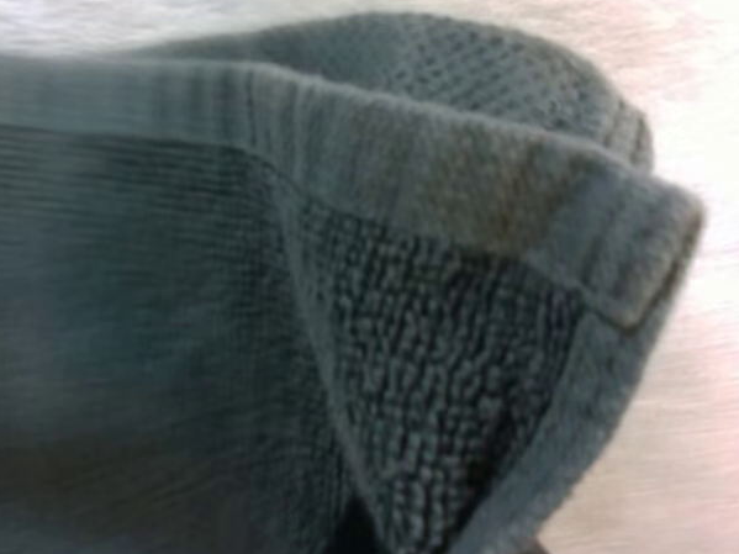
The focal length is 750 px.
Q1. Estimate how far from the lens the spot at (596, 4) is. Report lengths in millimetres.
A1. approximately 203 millimetres

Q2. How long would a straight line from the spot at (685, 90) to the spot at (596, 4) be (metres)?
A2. approximately 0.036 metres

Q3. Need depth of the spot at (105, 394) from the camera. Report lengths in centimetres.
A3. approximately 19.0 centimetres

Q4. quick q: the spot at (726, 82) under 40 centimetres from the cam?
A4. yes

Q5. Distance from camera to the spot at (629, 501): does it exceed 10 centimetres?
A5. yes

